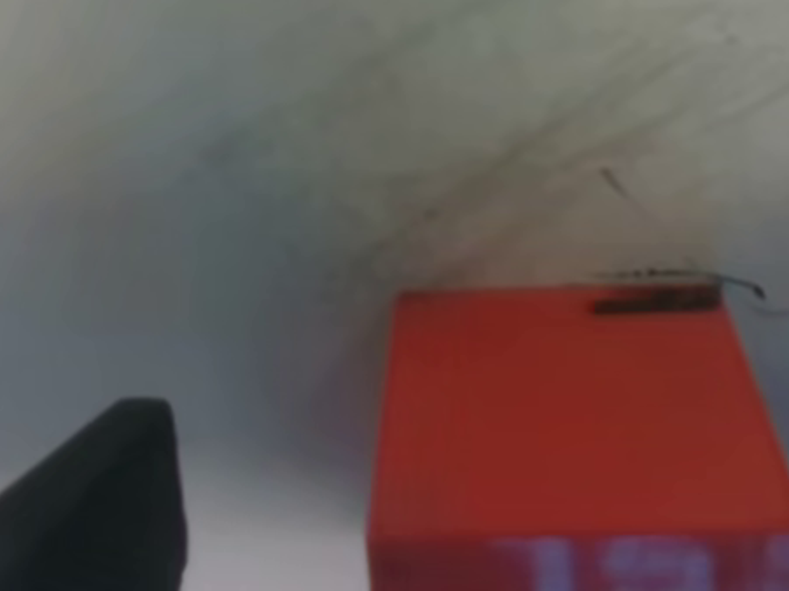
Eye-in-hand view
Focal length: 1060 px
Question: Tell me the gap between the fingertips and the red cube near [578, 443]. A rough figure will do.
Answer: The red cube near [578, 443] is 0.02 m away.

